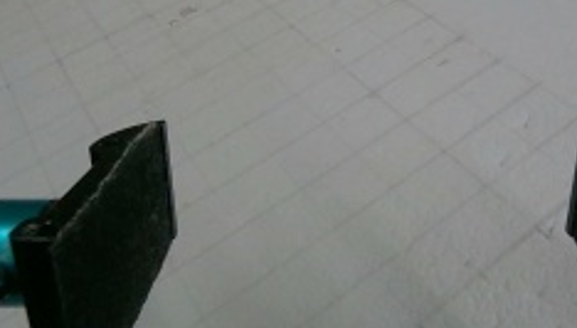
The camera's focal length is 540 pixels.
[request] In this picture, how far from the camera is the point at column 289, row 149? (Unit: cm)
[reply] 19.5 centimetres
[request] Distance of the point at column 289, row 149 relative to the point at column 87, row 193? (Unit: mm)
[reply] 123 millimetres
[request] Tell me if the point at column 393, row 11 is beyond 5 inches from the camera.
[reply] yes
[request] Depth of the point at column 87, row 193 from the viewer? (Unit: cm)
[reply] 7.5 centimetres
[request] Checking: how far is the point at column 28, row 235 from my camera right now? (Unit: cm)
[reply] 6.5 centimetres
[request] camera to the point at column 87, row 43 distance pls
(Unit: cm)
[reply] 25.8 centimetres
